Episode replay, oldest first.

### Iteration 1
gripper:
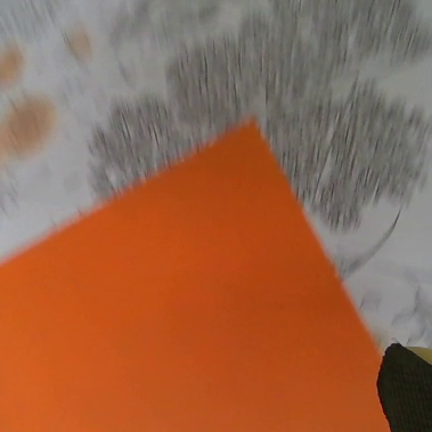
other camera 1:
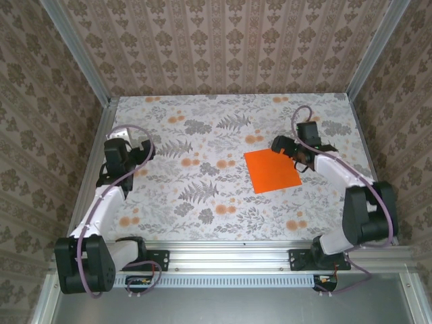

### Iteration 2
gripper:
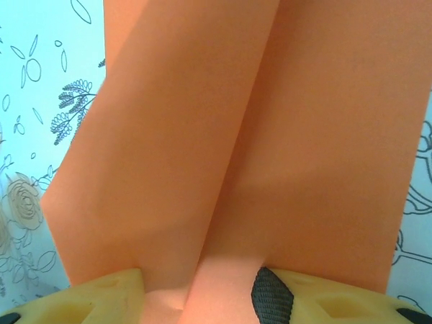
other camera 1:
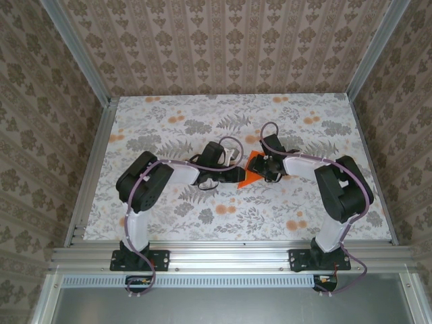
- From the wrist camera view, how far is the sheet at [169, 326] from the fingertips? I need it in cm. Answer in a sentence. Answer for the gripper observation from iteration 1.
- The fingertips are 10.0cm from the sheet at [169, 326].
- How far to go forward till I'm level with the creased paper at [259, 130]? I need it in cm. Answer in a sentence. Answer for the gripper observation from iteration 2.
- I'd say 0.9cm.
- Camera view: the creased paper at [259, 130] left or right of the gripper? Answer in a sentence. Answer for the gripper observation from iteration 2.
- I'd say right.
